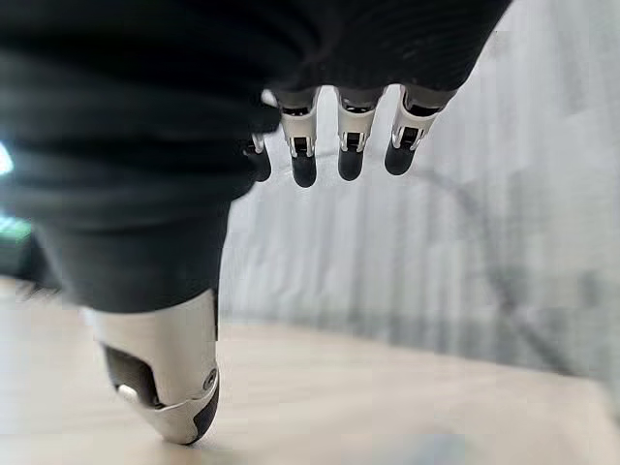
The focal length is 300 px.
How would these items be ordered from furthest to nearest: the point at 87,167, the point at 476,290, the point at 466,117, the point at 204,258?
the point at 466,117 → the point at 476,290 → the point at 204,258 → the point at 87,167

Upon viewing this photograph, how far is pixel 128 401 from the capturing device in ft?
0.257

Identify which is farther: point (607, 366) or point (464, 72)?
point (607, 366)

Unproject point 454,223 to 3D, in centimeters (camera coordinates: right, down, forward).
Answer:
(36.5, -5.4, 70.1)

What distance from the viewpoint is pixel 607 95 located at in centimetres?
55.2

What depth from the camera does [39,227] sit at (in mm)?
50

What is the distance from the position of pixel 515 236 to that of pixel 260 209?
0.868 metres

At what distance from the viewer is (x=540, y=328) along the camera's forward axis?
1.824ft

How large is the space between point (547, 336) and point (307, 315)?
22.82 inches

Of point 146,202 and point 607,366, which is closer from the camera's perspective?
point 146,202

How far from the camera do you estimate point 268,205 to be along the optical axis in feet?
3.976

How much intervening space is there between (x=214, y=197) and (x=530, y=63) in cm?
88.4

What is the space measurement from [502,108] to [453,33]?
79.5 cm

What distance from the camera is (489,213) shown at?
2.153 feet

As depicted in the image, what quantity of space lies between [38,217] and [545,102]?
85.1 centimetres

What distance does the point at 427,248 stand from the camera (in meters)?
0.732

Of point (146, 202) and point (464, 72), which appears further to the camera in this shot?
point (464, 72)

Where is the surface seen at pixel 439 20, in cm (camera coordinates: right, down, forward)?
(2.9, -4.5, 6.1)

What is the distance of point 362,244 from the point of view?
86.1cm

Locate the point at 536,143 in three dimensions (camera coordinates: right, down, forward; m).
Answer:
(0.490, -0.209, 0.622)

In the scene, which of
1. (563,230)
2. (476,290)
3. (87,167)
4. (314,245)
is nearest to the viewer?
(87,167)

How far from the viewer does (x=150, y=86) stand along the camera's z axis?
44 mm

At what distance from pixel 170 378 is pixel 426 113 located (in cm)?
13.9
